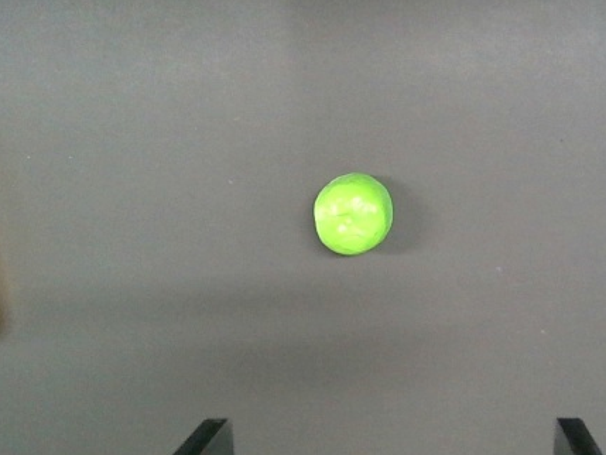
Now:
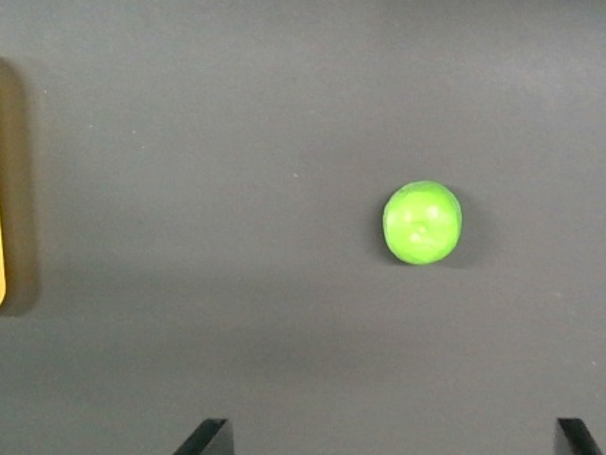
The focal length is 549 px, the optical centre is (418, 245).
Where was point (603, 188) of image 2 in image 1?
[529, 161]
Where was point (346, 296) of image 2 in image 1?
[294, 292]
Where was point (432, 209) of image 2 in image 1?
[356, 200]
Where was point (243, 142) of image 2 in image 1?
[175, 155]
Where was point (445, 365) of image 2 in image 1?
[398, 349]
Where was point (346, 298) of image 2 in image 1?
[294, 295]
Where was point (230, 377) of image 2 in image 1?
[195, 383]
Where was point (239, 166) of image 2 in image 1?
[175, 179]
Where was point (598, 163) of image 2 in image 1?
[520, 137]
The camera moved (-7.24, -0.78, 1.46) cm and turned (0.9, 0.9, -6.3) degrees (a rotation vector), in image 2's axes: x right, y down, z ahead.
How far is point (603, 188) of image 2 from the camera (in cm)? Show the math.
Match in image 1: (529, 161)
Lens distortion: small
Without the rotation = (529, 161) rotated by (-0.9, -0.9, 6.3) degrees = (528, 182)
Shift in x = 528 − 603 = -75 px
Pixels from centre = 528 − 418 = 110 px
Depth = (focal length × move right − pixels from centre × move ahead) / shift = (549 × (-7.24) − 110 × 1.46) / (-75) = (-3974.76 − 160.6) / (-75) = -4135.36 / (-75) = 55.1 cm
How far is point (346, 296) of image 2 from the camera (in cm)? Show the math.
Match in image 1: (294, 292)
Lens distortion: small
Without the rotation = (294, 292) rotated by (-0.9, -0.9, 6.3) degrees = (280, 286)
Shift in x = 280 − 346 = -66 px
Pixels from centre = 280 − 418 = -138 px
Depth = (focal length × move right − pixels from centre × move ahead) / shift = (549 × (-7.24) − (-138) × 1.46) / (-66) = (-3974.76 − (-201.48)) / (-66) = -3773.28 / (-66) = 57.2 cm
